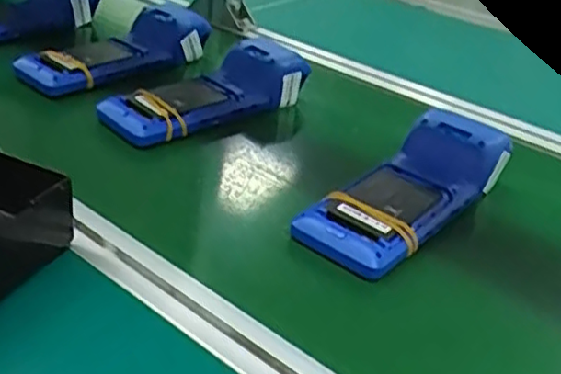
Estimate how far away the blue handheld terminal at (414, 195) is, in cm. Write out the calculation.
Opposite edges: (327, 258), (489, 126)
Real size ≈ 17.1 cm
Size in pixels = sqrt((489 - 327)^2 + (258 - 126)^2) = 209 px
Focal length ≈ 660 px
Distance = focal length * real size / size in pixels = 660 * 17.1 / 209 = 54.0 cm
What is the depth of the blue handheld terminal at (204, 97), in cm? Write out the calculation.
Opposite edges: (100, 121), (307, 62)
Real size ≈ 22.1 cm
Size in pixels = sqrt((307 - 100)^2 + (121 - 62)^2) = 215 px
Distance = focal length * real size / size in pixels = 660 * 22.1 / 215 = 67.8 cm
